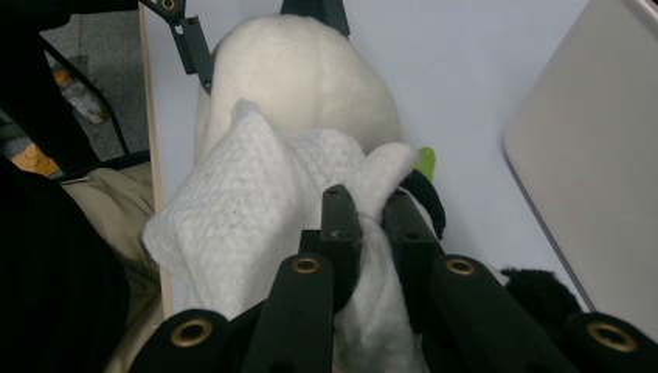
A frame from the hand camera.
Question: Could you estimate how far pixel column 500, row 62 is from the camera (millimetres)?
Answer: 339 millimetres

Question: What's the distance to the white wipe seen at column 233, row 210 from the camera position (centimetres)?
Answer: 10.9 centimetres

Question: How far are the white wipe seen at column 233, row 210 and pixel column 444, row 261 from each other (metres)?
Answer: 0.067 metres

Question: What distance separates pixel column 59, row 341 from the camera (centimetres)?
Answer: 28.1 centimetres

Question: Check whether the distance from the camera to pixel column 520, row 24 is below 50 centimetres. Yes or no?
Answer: yes

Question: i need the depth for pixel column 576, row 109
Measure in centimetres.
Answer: 19.8 centimetres

